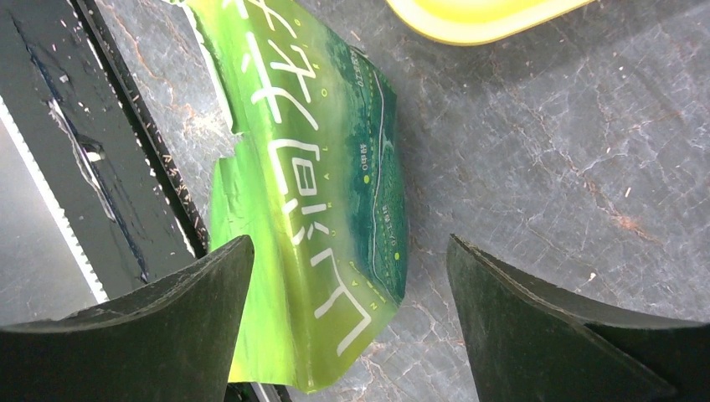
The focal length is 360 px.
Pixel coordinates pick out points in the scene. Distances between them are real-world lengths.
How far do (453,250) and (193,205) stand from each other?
30.6cm

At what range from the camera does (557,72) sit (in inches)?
12.36

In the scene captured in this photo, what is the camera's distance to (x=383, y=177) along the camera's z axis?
0.782ft

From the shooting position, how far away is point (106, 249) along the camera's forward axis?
378mm

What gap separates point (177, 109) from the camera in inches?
14.03

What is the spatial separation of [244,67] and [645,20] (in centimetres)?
34.2

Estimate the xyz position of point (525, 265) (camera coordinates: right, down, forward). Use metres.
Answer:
(0.162, 0.059, 0.338)

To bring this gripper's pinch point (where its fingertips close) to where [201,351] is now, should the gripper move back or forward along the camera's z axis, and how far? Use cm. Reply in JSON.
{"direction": "back", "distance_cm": 5.1}

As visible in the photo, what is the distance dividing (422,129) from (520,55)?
105 millimetres

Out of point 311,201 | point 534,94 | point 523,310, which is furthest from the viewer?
point 534,94

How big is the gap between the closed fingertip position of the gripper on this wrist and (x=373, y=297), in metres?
0.051

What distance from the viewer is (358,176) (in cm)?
20.3

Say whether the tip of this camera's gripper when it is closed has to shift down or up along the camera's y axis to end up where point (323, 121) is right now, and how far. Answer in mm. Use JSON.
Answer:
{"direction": "up", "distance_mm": 57}

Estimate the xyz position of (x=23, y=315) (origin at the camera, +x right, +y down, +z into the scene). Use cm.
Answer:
(-37.0, 12.7, 40.1)

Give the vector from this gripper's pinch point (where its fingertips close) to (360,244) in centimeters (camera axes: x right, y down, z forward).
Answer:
(0.6, 0.5, 4.6)

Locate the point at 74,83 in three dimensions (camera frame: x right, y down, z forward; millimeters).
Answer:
(-283, -121, 363)

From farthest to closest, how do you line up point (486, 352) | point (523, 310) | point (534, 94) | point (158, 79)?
point (158, 79) > point (534, 94) > point (486, 352) > point (523, 310)

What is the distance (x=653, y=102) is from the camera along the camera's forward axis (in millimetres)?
309

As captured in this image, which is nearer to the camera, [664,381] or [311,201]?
[664,381]

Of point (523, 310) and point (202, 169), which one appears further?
point (202, 169)

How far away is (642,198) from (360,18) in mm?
301

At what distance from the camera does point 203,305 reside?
0.100m

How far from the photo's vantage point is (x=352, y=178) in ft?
0.638

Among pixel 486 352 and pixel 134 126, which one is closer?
pixel 486 352

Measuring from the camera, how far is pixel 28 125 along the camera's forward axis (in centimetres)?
37.0

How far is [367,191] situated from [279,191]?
3.06 inches

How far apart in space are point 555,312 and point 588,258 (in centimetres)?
31.3
